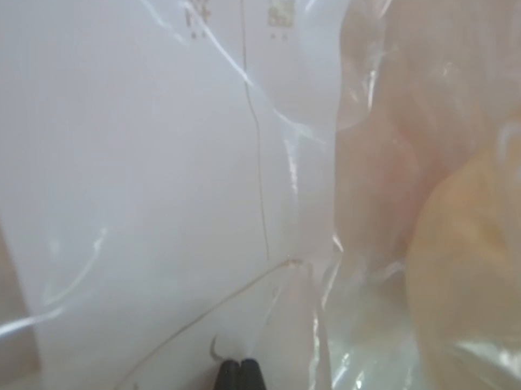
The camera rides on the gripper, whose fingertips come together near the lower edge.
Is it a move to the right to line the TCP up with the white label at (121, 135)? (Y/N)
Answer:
N.
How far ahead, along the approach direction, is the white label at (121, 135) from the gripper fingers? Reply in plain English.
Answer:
Depth-wise, along the approach, the white label at (121, 135) lies in front of the fingers by 0.010 m.
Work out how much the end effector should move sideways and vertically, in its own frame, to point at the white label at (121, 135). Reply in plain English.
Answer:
The alignment correction needed for the white label at (121, 135) in the end effector's frame is 0.025 m left and 0.060 m up.
